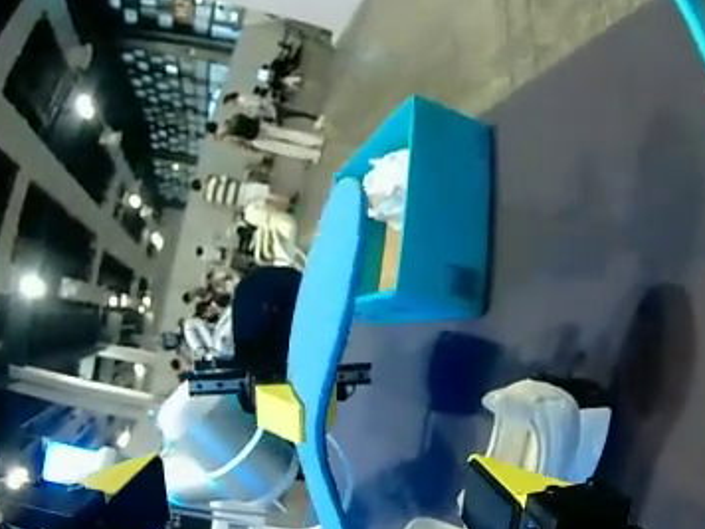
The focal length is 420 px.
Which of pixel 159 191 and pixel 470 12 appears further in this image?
pixel 159 191

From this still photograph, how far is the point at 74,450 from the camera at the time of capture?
1.55m

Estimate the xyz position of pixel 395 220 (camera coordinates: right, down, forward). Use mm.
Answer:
(82, -84, 797)

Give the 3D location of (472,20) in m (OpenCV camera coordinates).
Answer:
(0.788, -1.574, 2.276)

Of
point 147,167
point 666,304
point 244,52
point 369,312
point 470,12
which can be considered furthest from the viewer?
point 147,167

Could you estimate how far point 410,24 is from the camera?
10.713 ft

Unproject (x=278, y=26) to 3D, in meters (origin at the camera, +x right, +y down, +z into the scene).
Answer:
(-1.114, -3.930, 5.973)

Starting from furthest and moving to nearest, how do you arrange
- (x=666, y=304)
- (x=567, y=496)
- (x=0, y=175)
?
1. (x=0, y=175)
2. (x=666, y=304)
3. (x=567, y=496)

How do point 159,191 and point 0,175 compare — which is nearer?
point 0,175

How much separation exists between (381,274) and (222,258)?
19.202 ft

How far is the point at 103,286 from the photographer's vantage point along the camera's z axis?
6.39 m

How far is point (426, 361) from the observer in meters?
0.66

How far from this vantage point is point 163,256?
6929 millimetres

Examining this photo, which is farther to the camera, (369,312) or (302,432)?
(369,312)

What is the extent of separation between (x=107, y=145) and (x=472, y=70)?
680.6 cm

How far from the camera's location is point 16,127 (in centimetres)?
425.4

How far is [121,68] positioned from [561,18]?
7.20 m

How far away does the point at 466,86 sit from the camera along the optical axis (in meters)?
2.26

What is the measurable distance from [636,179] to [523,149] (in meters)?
0.21

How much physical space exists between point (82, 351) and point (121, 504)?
7.52m

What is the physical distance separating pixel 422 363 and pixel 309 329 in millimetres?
491

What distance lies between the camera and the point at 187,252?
6.41 meters

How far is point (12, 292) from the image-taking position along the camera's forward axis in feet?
15.78
